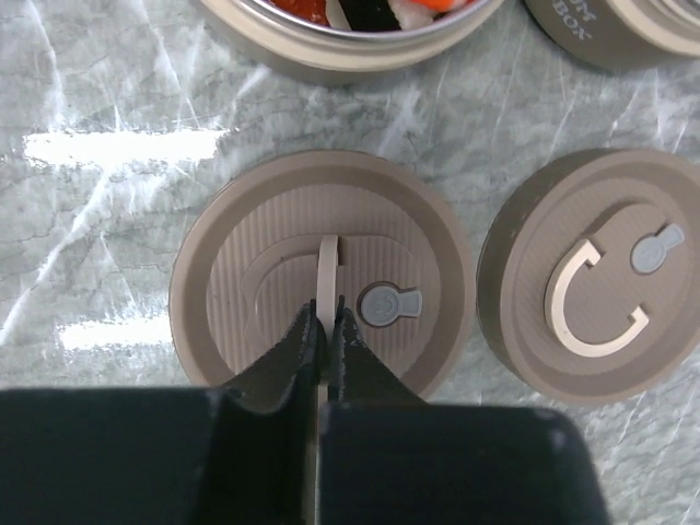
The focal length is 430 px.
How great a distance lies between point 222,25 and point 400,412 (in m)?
0.120

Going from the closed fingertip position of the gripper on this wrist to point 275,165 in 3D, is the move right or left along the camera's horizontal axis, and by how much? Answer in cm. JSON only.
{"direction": "left", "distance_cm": 1.9}

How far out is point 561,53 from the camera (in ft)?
0.566

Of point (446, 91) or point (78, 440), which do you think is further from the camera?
point (446, 91)

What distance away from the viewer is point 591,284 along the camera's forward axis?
0.181 metres

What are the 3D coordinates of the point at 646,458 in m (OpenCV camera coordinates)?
(0.168, 0.109, 0.238)

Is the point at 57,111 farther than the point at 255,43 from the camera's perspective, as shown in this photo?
Yes

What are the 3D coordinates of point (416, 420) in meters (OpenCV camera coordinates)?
(0.005, 0.012, 0.032)

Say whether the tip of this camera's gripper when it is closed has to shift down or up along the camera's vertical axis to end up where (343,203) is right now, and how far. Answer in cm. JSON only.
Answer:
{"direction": "up", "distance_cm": 4.0}

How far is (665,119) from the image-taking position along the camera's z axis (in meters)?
0.189

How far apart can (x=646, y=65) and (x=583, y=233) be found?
0.214 feet

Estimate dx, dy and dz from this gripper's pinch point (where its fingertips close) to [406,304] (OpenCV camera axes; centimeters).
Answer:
(2.8, -0.2, 1.6)

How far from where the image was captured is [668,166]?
174 mm

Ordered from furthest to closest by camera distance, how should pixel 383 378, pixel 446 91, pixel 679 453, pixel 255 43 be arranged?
pixel 679 453 > pixel 446 91 > pixel 255 43 > pixel 383 378

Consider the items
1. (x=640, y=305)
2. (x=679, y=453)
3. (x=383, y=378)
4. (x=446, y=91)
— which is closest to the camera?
(x=383, y=378)

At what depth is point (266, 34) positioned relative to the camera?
0.112 metres

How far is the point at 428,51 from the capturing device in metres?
0.121

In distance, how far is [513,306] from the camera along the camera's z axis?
0.589 ft

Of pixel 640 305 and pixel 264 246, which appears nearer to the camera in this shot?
pixel 264 246

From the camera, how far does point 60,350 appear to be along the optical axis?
16.1 cm

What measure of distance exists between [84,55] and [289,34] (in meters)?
0.080

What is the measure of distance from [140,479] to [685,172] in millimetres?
220

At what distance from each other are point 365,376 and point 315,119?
0.108 m

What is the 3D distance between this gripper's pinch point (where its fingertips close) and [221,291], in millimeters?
43

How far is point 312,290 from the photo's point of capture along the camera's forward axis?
0.522ft

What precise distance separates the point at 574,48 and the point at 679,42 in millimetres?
35

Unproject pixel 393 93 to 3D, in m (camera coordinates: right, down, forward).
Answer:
(0.017, -0.066, 0.163)
